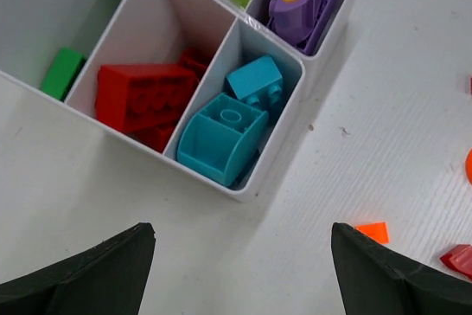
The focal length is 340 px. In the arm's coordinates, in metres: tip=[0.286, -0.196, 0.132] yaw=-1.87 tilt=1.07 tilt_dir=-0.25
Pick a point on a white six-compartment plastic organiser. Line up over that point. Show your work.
White six-compartment plastic organiser: at (117, 22)
Going straight down, the gripper lands at: (258, 240)
Gap right in the image: about -0.066 m
Gap up in the image: about 0.109 m
Image right, in the arm's axes = (cos(yaw), sin(yaw)) = (cos(-1.87), sin(-1.87)) = (-0.295, -0.956)
Image up, in the arm's axes = (-sin(yaw), cos(yaw)) = (0.956, -0.295)
Move = gap right * image right + gap up * image up = -0.066 * (-0.295, -0.956) + 0.109 * (0.956, -0.295) = (0.124, 0.031) m
Target = tip + move = (0.286, -0.196) + (0.124, 0.031) = (0.410, -0.165) m
Distance to move = sqrt(0.124^2 + 0.031^2) = 0.128 m
Lined up before moving (within 0.02 m)? 0.128 >= 0.02, so no
